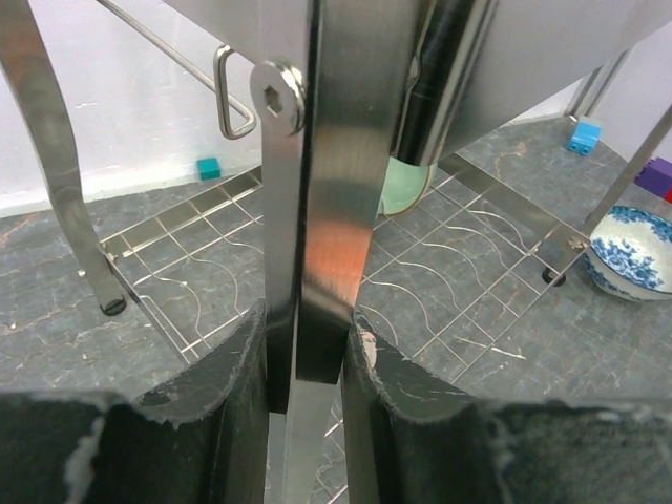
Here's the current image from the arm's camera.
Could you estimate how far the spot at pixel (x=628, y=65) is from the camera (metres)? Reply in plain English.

The spot at pixel (x=628, y=65) has a depth from the camera of 0.682 m.

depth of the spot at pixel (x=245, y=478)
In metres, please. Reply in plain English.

From the viewpoint of this photo, the spot at pixel (x=245, y=478) is 0.078 m away.

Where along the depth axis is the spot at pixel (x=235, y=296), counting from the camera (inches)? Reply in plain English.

From the viewpoint of this photo, the spot at pixel (x=235, y=296) is 17.8 in away.

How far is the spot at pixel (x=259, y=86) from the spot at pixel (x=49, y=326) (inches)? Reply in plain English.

The real-world distance between the spot at pixel (x=259, y=86) and the spot at pixel (x=49, y=326) is approximately 16.9 in.

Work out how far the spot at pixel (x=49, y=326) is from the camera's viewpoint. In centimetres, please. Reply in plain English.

The camera is separated from the spot at pixel (x=49, y=326) by 40.8 cm.

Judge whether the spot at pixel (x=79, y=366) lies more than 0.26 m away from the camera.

Yes.

